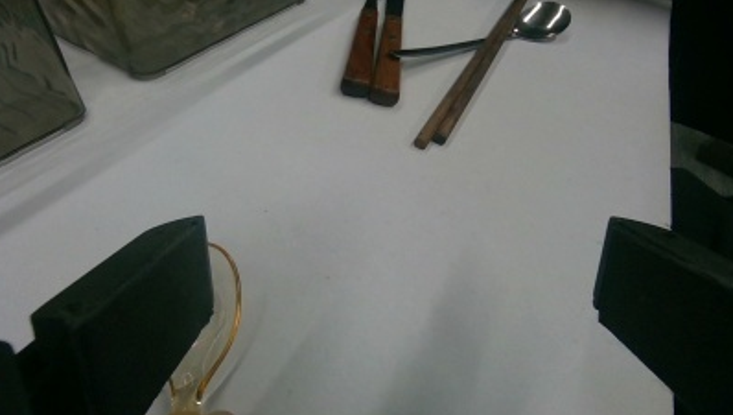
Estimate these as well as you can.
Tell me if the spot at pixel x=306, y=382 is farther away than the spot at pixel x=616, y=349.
No.

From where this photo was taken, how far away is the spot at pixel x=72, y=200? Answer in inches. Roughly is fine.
~6 inches.

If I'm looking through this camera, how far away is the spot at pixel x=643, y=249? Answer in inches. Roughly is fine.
~3 inches.

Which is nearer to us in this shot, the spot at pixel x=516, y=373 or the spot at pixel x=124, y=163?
The spot at pixel x=516, y=373.

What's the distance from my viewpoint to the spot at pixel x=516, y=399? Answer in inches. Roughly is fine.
~5 inches.

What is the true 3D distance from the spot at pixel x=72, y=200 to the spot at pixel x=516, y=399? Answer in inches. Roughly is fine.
~7 inches.

